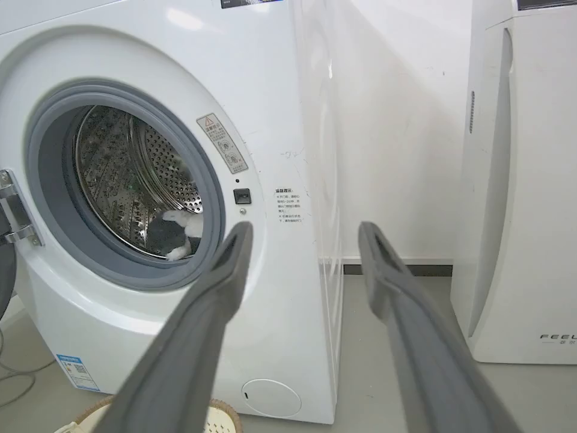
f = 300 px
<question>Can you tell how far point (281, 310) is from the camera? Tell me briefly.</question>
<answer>Roughly 453 millimeters from the viewpoint.</answer>
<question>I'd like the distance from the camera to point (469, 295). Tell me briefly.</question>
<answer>About 633 millimeters from the camera.</answer>
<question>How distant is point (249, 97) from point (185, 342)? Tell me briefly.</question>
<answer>About 312 millimeters, straight-line.</answer>
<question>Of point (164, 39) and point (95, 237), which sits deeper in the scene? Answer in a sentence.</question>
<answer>It's point (95, 237).</answer>
